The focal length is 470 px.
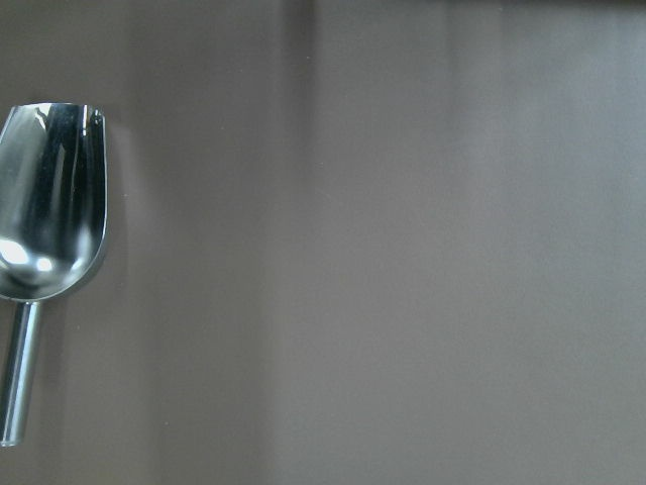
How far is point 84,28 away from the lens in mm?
349

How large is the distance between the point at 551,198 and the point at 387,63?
15.7 centimetres

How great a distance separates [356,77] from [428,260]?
146 millimetres

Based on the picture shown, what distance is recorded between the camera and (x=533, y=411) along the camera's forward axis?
349mm

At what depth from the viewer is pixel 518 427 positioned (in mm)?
349

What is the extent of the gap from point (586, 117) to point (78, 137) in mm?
372

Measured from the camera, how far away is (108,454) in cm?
35.6

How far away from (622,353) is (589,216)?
10.5 centimetres

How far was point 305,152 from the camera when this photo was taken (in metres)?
0.35

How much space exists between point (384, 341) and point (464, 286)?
7.3 centimetres

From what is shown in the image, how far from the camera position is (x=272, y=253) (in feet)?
1.15

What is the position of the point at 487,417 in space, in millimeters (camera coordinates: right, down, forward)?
(122, 132, 349)

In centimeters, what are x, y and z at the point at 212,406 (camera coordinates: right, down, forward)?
(-8.5, 12.6, 35.4)

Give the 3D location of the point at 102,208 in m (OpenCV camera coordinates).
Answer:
(-0.164, -0.024, 0.345)

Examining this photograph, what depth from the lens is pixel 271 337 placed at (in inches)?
13.83

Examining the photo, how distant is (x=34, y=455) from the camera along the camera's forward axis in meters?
0.36

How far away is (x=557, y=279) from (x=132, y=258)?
1.043 ft

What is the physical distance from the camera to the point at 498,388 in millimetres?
349
